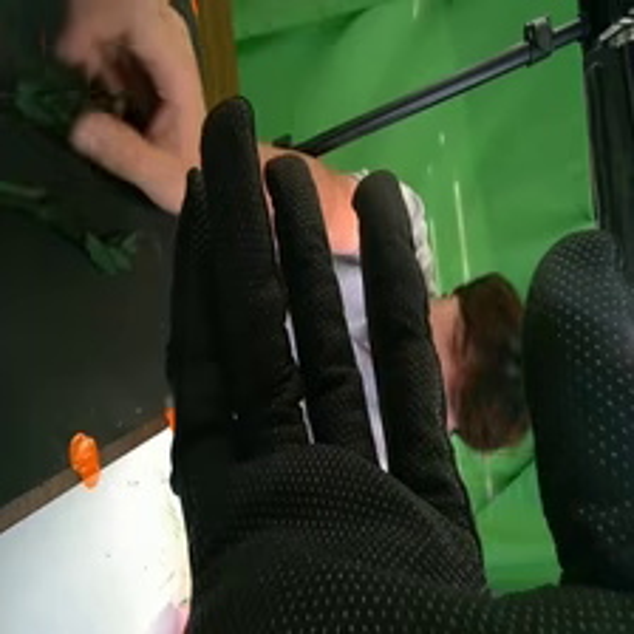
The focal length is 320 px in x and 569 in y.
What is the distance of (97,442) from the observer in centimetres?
19.5

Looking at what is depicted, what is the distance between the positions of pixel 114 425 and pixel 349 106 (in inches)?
52.22

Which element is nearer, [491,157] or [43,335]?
[43,335]

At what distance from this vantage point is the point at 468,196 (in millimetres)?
1312

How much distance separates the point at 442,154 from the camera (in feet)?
4.380

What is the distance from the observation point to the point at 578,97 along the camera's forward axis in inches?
48.98

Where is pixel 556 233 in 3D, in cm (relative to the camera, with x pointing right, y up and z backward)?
(93.0, 18.0, -124.8)

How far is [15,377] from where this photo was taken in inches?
6.21

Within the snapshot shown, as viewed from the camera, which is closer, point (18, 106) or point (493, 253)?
point (18, 106)

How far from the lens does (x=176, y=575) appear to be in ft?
0.815

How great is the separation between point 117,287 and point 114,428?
56mm

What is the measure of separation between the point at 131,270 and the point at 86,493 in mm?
96

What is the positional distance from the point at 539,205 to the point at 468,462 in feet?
2.107

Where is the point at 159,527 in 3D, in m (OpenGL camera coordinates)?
(-0.119, -0.089, -0.237)

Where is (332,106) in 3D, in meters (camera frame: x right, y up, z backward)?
(0.055, 0.517, -1.406)

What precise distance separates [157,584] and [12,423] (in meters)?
0.112

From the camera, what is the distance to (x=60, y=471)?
17.2 centimetres

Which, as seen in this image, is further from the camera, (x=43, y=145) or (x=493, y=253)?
(x=493, y=253)

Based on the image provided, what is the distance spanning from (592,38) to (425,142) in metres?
0.951

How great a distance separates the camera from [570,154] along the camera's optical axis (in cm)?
124.6

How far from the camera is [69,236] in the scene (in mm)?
194
